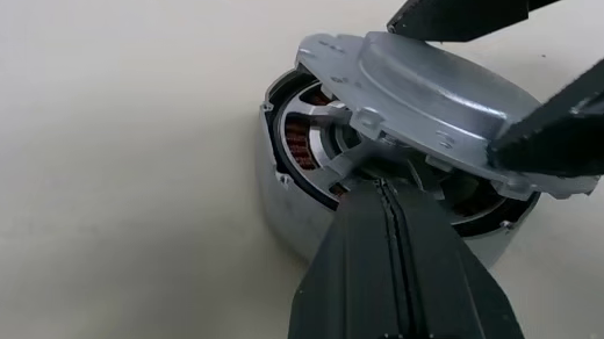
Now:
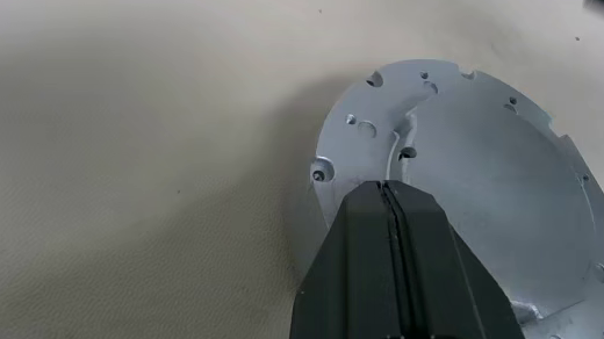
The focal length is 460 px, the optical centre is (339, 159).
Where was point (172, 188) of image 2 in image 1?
[184, 154]
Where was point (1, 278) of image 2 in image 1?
[61, 199]
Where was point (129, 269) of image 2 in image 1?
[148, 197]
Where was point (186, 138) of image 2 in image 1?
[197, 127]
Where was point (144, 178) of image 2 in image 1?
[165, 148]
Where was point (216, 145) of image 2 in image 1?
[219, 130]
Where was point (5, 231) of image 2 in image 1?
[68, 175]
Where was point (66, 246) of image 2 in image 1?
[106, 184]
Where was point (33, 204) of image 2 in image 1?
[87, 162]
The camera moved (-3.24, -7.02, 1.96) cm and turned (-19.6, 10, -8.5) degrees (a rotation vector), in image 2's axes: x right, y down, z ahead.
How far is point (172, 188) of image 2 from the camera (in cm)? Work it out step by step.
In image 1: (184, 154)
Lens distortion: small
Without the rotation = (184, 154) rotated by (19.6, -10, 8.5) degrees = (87, -52)
Shift in y = -52 - 188 = -240 px
Pixels from centre = -52 - 159 = -211 px
Depth = (focal length * move down - pixels from centre * move ahead) / shift = (460 * (-7.02) - (-211) * 1.96) / (-240) = (-3229.2 - (-413.56)) / (-240) = -2815.64 / (-240) = 11.7 cm
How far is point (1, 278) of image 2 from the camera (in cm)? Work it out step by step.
In image 1: (61, 199)
Lens distortion: small
Without the rotation = (61, 199) rotated by (19.6, -10, 8.5) degrees = (-72, -24)
Shift in y = -24 - 278 = -302 px
Pixels from centre = -24 - 159 = -183 px
Depth = (focal length * move down - pixels from centre * move ahead) / shift = (460 * (-7.02) - (-183) * 1.96) / (-302) = (-3229.2 - (-358.68)) / (-302) = -2870.52 / (-302) = 9.5 cm
